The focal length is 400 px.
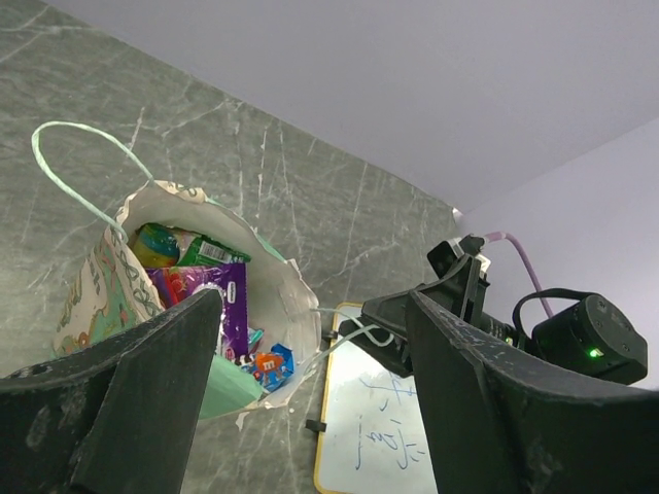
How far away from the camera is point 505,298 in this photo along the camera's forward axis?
995 mm

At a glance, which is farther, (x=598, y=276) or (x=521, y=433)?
(x=598, y=276)

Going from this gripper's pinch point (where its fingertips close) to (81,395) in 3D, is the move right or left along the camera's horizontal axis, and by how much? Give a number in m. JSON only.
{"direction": "left", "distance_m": 0.043}

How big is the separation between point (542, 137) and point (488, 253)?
32.1 centimetres

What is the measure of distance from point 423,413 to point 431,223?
3.174 ft

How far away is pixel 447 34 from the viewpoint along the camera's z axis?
0.676 metres

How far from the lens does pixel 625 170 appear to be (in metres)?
0.850

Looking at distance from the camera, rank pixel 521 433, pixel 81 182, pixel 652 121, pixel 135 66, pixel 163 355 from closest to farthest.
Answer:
pixel 521 433, pixel 163 355, pixel 81 182, pixel 135 66, pixel 652 121

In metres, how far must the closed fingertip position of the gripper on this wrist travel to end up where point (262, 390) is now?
0.242

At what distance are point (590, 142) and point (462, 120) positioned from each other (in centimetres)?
31.2

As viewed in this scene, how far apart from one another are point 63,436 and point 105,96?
27.31 inches

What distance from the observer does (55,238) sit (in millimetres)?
510

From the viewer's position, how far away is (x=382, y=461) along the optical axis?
0.596 metres

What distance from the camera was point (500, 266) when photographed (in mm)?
1029

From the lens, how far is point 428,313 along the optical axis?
118 millimetres

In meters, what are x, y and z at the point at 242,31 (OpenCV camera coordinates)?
(-0.145, -0.368, 0.674)

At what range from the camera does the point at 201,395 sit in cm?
13.2

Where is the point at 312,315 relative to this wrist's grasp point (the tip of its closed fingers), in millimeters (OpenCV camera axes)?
(-18, 52, 285)

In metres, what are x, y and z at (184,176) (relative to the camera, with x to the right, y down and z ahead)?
(-0.235, -0.120, 0.658)

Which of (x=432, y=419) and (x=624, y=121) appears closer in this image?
(x=432, y=419)

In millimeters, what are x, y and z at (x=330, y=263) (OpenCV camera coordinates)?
(3, 27, 784)

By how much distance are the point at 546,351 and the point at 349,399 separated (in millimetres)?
364

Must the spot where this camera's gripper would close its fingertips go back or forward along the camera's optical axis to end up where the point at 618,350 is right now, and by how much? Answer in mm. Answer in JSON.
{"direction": "forward", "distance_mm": 158}

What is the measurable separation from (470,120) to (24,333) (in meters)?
0.849

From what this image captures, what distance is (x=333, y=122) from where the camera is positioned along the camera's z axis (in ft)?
2.835

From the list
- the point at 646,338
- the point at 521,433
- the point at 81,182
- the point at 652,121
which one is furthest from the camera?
the point at 652,121

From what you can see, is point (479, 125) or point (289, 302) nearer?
point (289, 302)
